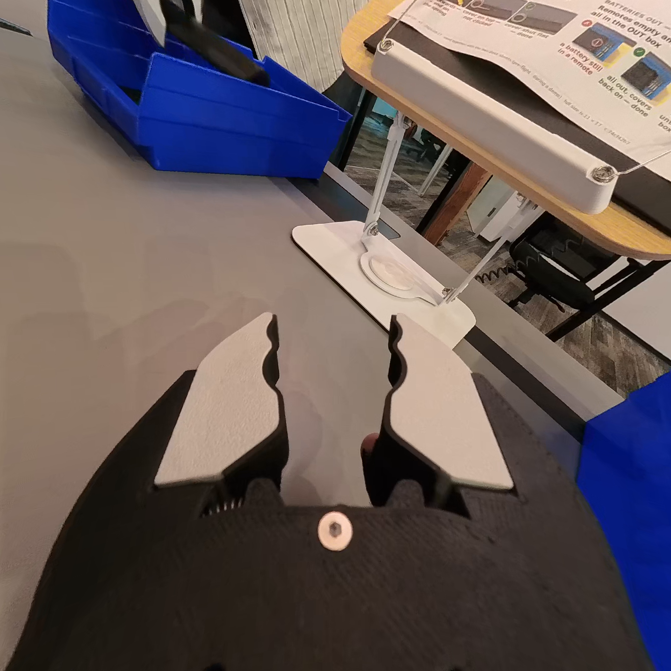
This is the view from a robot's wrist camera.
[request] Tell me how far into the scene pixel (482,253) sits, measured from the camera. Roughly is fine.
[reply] The range from the camera to pixel (482,253) is 325 centimeters.
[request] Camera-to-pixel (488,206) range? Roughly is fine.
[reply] The distance from the camera to pixel (488,206) is 351 centimeters.
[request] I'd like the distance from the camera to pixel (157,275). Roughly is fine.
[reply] Pixel (157,275) is at a depth of 21 centimeters.
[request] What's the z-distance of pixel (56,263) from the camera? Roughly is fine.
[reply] Seen from the camera, pixel (56,263) lies at a depth of 19 centimeters.
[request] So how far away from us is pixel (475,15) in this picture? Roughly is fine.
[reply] The distance between the lens and pixel (475,15) is 24 centimeters.
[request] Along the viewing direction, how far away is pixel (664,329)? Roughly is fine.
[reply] Looking through the camera, pixel (664,329) is about 320 centimeters away.
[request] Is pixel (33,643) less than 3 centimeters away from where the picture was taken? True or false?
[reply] false
